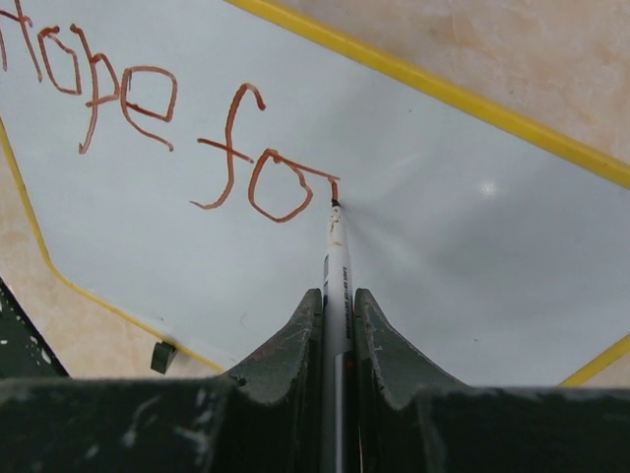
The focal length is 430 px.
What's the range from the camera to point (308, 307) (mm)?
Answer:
119
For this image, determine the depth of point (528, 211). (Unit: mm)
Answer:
160
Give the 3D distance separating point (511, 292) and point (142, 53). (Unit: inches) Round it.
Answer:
8
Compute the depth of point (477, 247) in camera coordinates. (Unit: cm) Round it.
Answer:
18
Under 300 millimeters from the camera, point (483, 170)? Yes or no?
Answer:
yes
